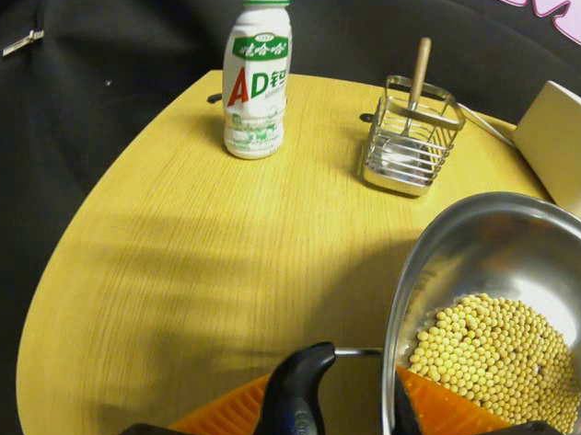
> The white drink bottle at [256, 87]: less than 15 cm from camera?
nope
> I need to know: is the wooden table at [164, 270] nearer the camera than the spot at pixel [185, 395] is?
nope
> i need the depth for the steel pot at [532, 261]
By my estimate, the steel pot at [532, 261] is 18.0 cm from the camera.
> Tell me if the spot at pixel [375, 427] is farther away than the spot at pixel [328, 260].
nope
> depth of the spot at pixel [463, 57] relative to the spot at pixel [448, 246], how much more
From the viewpoint, the spot at pixel [463, 57] is farther than the spot at pixel [448, 246] by approximately 30.5 cm.
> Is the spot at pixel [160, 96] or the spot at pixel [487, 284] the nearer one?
Between the spot at pixel [487, 284] and the spot at pixel [160, 96], the nearer to the camera turns out to be the spot at pixel [487, 284].
